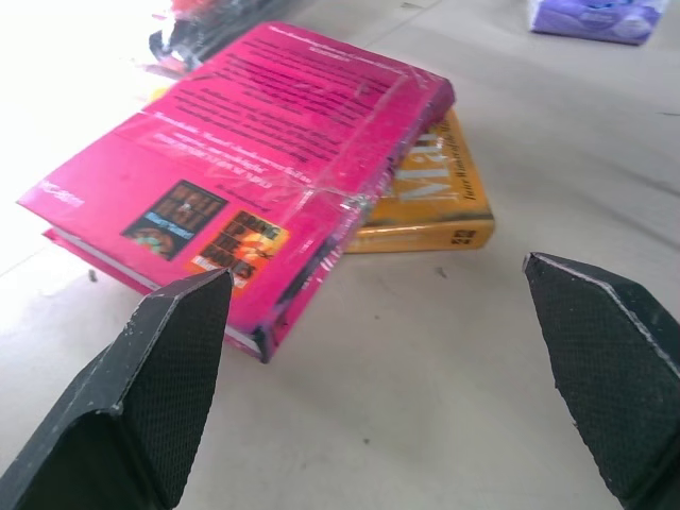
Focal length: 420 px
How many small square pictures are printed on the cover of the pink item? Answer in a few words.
Two pictures
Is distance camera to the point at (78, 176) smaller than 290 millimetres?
Yep.
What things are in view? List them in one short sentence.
A pink book, a yellow-orange book-like item under it, a purple package, a dark shiny item at the top, and two black gripper fingers are on or above a pale surface.
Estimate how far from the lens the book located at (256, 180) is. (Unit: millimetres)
179
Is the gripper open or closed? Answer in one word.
Open
